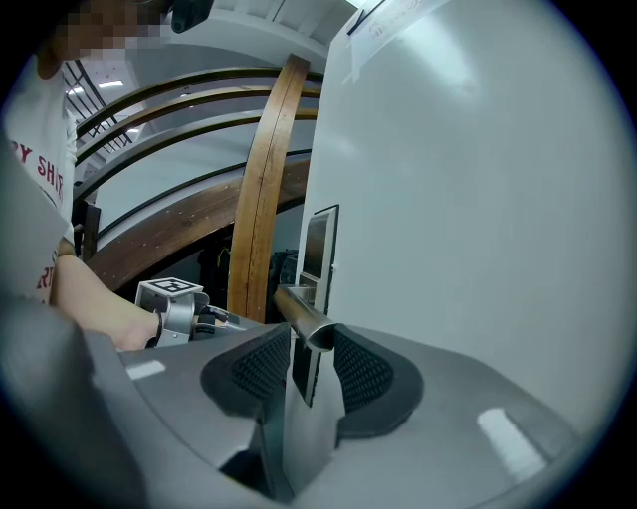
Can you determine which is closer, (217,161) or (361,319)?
(361,319)

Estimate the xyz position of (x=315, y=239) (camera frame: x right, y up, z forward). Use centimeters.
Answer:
(-0.3, 2.0, 22.6)

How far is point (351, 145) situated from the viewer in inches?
7.25

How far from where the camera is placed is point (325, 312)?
0.197 metres

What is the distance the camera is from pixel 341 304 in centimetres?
17.3

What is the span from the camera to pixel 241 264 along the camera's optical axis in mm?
534

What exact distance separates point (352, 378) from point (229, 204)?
767mm

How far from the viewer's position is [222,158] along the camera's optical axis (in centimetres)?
170.7

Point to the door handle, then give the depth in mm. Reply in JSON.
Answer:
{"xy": [300, 310], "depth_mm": 124}

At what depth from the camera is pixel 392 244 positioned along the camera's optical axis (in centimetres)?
12.1

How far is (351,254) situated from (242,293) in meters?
0.519

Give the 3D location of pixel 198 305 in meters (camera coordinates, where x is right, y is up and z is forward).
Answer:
(-0.151, -0.069, 0.158)

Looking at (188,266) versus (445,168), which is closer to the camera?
(445,168)

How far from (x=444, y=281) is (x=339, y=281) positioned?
0.387 feet

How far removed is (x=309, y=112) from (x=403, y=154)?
0.951m

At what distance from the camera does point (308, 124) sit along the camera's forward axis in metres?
2.146

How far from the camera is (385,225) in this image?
5.10 inches

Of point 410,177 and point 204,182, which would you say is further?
point 204,182
